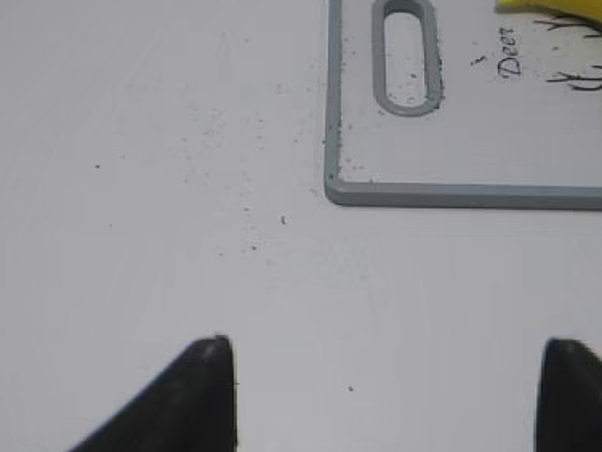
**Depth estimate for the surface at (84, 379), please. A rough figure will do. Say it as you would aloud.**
Three hundred sixty millimetres

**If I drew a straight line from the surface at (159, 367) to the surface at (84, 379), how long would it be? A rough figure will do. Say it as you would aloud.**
Thirty-two millimetres

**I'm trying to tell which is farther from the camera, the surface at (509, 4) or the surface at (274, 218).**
The surface at (509, 4)

